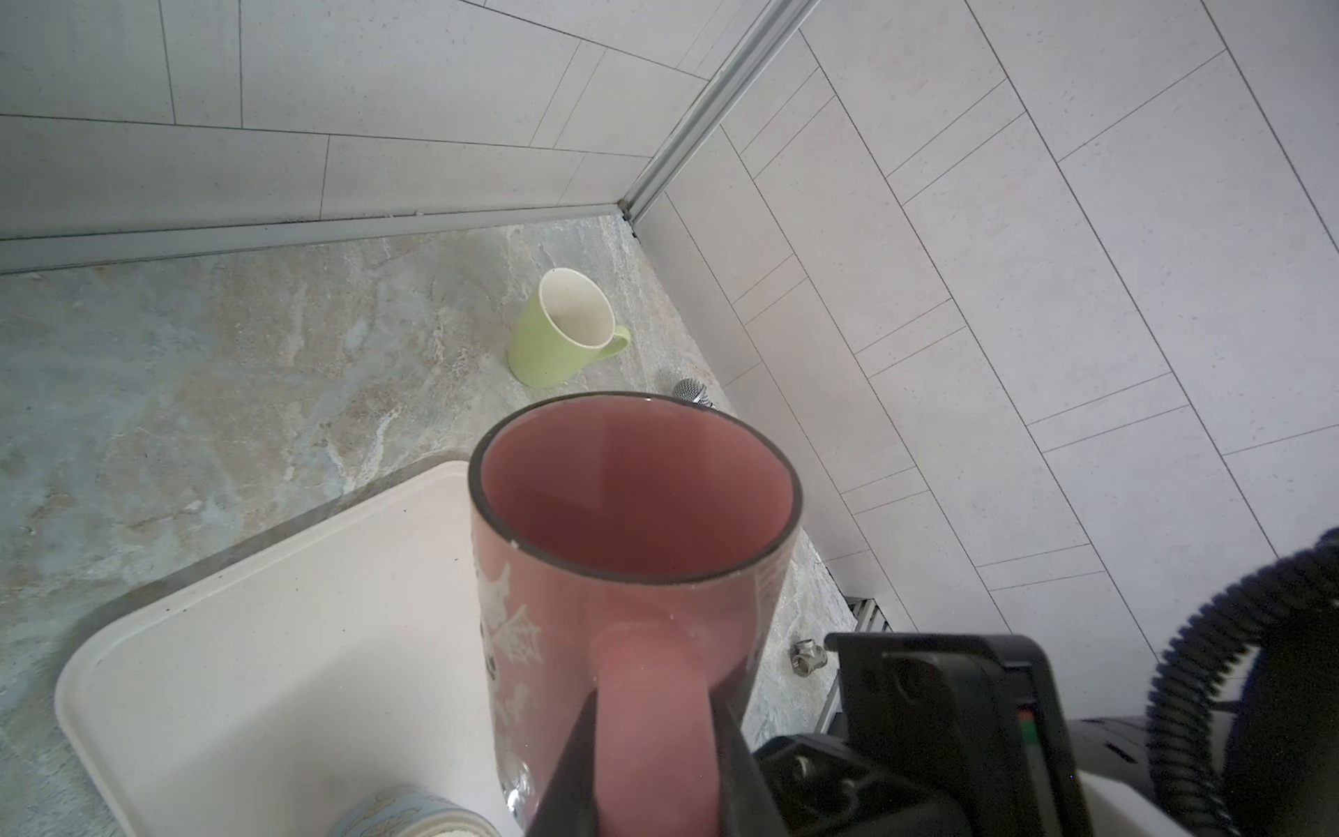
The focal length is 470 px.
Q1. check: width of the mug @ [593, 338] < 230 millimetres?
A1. yep

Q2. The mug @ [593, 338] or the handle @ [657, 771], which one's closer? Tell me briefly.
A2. The handle sits closer.

